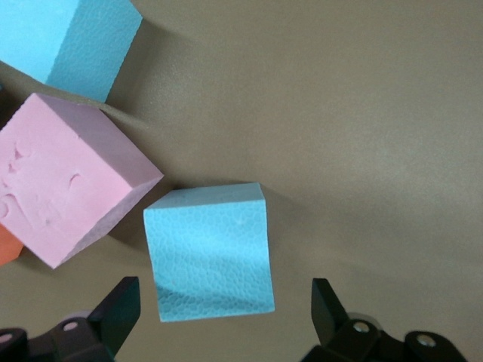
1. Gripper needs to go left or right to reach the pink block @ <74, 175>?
left
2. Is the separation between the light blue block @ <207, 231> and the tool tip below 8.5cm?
yes
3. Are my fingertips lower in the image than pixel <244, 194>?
yes
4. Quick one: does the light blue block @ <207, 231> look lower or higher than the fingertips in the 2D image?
higher
